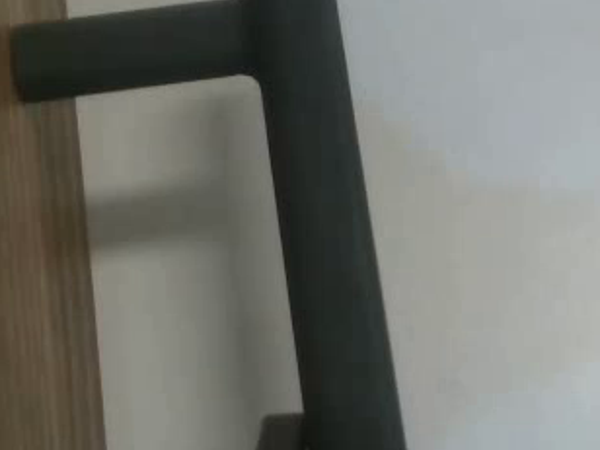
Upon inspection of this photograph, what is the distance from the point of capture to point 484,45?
278 millimetres

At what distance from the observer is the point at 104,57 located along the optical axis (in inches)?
7.35

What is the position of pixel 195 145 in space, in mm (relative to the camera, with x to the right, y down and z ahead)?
(-24, -19, 274)

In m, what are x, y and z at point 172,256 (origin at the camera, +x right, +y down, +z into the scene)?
(-0.029, 0.007, 0.267)

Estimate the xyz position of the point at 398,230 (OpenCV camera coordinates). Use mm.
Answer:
(22, 1, 267)

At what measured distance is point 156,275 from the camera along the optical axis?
26.6 cm

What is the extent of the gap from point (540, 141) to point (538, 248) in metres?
0.026

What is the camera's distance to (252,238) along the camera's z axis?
267 mm

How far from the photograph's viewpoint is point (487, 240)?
26.5 cm

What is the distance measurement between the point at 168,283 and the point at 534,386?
84 millimetres

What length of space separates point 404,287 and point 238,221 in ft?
0.133

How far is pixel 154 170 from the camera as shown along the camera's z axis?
27.2 centimetres

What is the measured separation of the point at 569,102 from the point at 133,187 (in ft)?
0.338

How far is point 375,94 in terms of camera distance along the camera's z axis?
0.905ft

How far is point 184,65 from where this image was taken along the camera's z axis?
18.9 centimetres

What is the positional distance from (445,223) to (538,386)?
42mm

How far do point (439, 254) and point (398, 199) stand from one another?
1.6 centimetres

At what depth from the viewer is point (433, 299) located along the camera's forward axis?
26.2 cm
